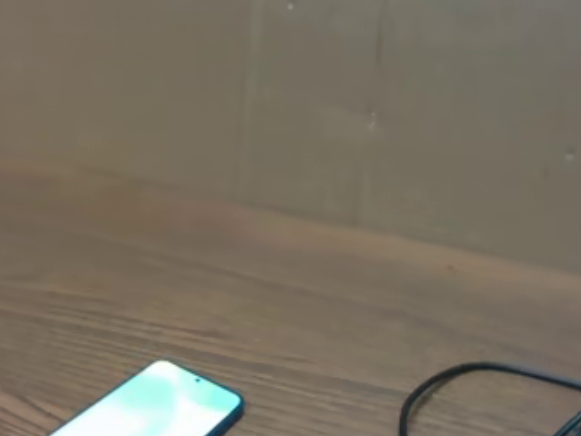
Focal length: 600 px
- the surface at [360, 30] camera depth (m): 0.60
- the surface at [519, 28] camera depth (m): 0.55
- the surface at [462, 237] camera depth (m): 0.63
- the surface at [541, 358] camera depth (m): 0.45
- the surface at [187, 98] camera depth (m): 0.70
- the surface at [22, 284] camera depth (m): 0.50
